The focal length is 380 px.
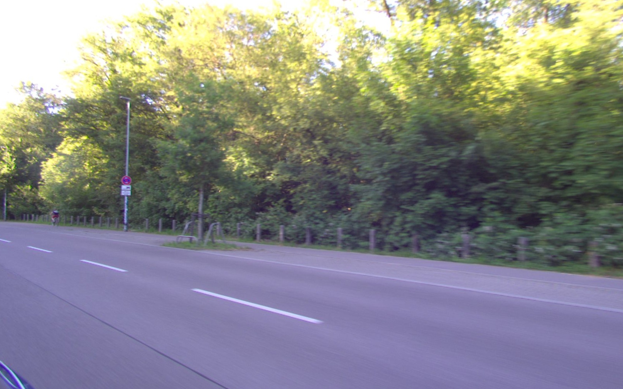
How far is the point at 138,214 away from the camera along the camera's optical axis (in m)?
29.0

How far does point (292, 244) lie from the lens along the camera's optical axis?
1621cm

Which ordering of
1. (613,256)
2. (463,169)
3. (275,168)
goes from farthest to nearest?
(275,168), (463,169), (613,256)

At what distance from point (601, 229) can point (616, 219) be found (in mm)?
380

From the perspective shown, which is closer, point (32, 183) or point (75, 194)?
point (75, 194)

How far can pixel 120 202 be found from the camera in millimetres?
31890

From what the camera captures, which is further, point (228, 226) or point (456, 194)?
point (228, 226)

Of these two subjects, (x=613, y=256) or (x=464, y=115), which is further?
(x=464, y=115)

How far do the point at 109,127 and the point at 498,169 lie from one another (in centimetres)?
3163

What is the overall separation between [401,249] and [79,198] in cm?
3127

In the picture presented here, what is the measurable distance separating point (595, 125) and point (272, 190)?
13.6 metres

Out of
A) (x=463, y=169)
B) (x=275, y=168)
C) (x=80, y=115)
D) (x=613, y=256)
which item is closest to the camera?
(x=613, y=256)

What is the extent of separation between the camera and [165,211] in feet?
83.6

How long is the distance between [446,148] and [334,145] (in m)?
6.49

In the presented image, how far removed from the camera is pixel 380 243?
13553mm

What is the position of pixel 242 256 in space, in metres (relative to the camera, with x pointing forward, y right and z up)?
(11.94, -2.11, -1.85)

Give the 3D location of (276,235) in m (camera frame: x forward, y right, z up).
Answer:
(18.10, -1.63, -1.88)

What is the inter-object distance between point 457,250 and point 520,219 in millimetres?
2269

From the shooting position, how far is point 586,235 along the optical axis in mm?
9088

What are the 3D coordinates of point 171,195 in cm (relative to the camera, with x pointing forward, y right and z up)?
(2328, -829, -7)

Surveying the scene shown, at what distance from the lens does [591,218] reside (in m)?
9.91

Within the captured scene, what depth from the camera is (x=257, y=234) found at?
17677 millimetres

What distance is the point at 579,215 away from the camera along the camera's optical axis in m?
9.92
